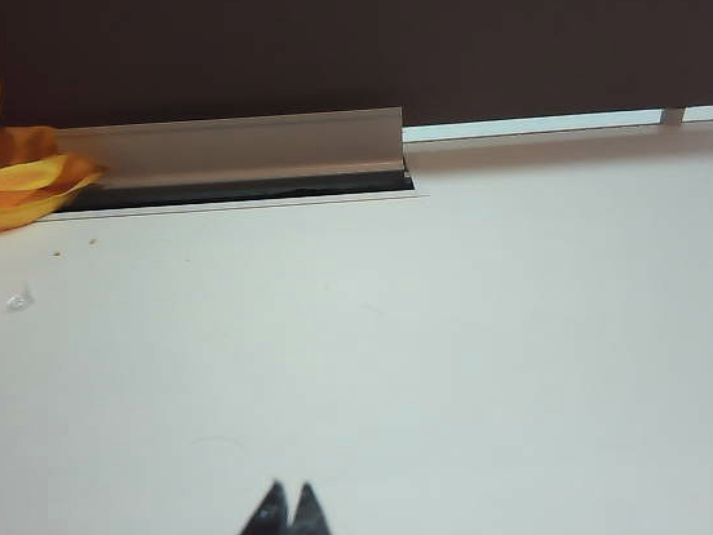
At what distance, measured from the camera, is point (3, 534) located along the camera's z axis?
0.871 ft

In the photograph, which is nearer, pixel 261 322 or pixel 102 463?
pixel 102 463

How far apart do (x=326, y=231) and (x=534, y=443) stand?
274 millimetres

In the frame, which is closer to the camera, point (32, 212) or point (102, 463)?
point (102, 463)

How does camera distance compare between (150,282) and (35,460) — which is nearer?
(35,460)

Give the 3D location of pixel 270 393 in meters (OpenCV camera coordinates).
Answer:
(-0.049, 0.072, 0.335)

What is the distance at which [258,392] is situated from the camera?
33.7cm

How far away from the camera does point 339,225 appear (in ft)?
1.70

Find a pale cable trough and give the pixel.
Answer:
[234,155]

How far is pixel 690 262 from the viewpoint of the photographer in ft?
1.39

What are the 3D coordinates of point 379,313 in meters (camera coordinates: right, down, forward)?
(0.015, 0.031, 0.397)

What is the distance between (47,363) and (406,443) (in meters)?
0.24

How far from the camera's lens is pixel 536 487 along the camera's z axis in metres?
0.27

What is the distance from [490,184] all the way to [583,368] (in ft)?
0.91

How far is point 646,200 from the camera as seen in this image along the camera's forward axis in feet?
1.69

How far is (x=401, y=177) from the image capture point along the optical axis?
60.4 cm

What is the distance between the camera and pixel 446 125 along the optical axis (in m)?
0.69

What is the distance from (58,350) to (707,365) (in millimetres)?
396
